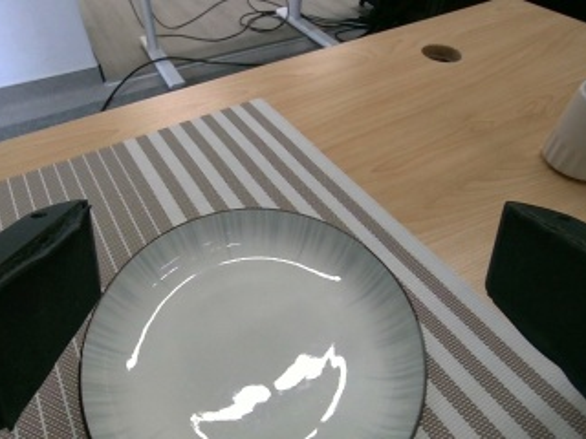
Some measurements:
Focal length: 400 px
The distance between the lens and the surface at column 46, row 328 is 0.069 m.
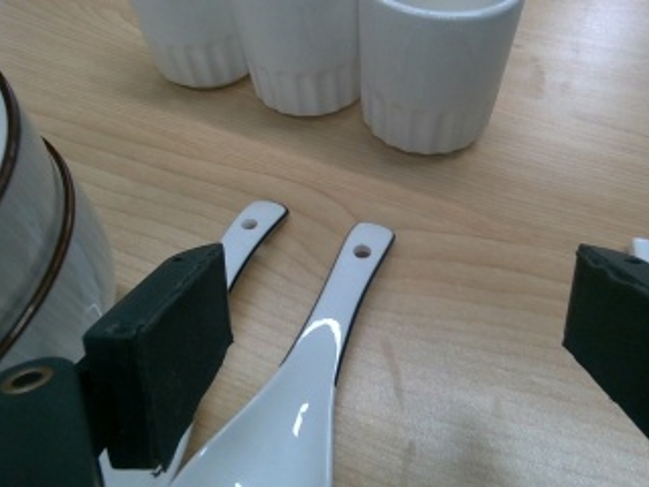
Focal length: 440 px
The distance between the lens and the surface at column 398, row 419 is 0.138 m.
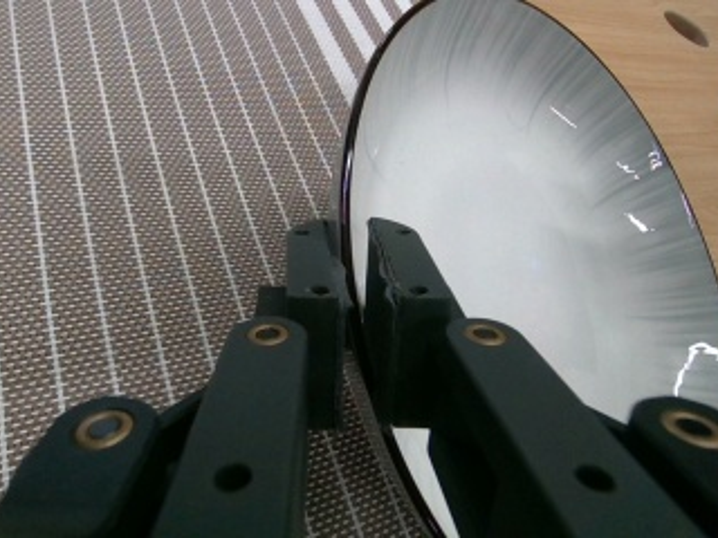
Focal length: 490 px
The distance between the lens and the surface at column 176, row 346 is 0.131 m.
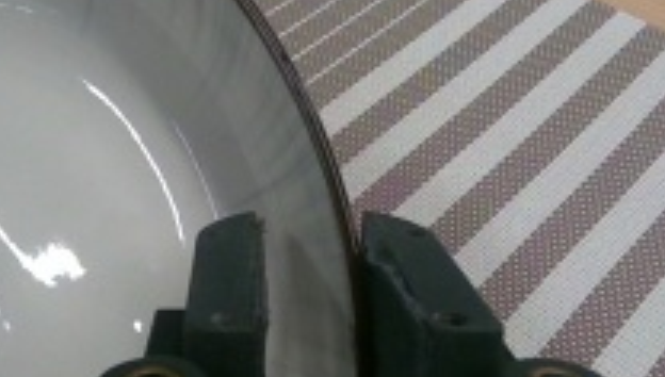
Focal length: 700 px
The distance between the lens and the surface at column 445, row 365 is 0.072 m.
